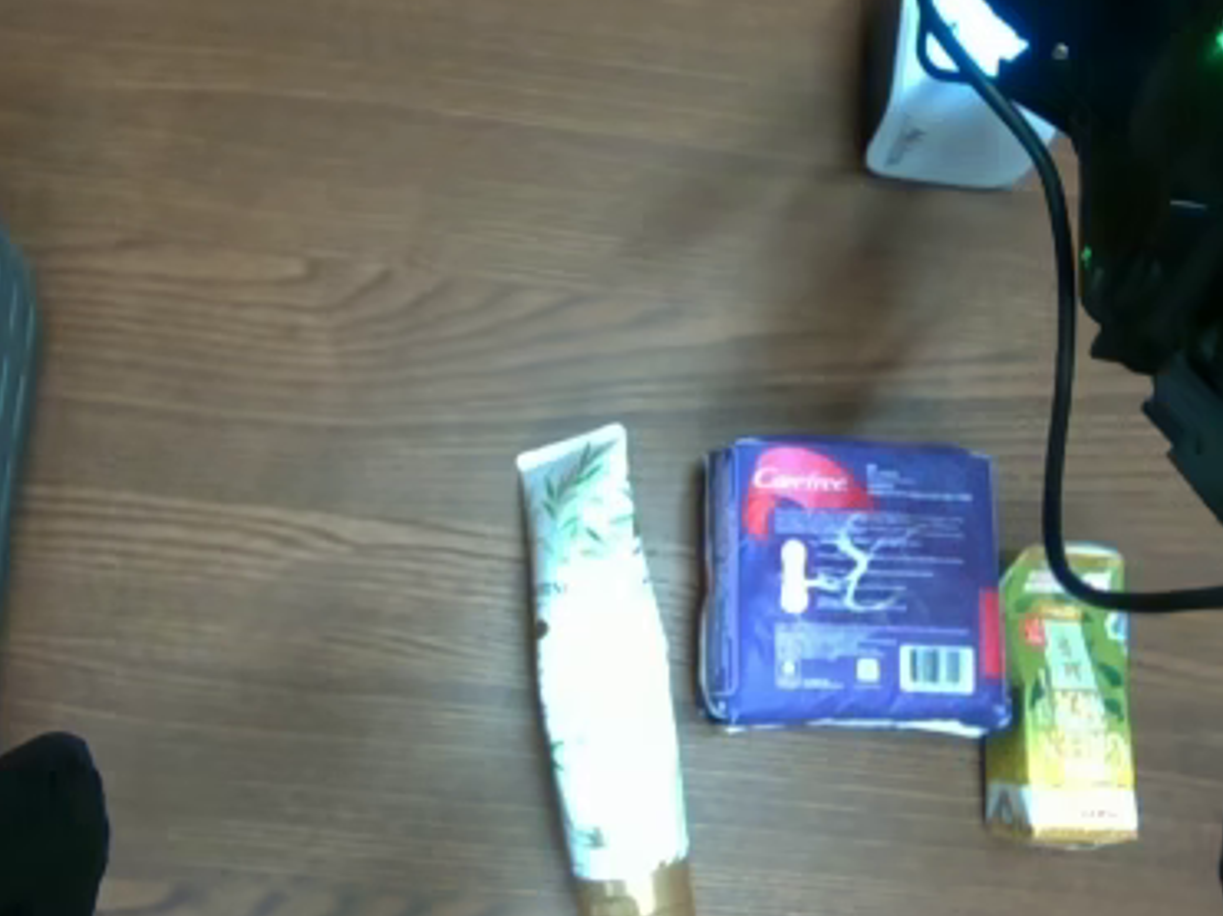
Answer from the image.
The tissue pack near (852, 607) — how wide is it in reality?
5.0 inches
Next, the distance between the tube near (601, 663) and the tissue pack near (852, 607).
4.3 inches
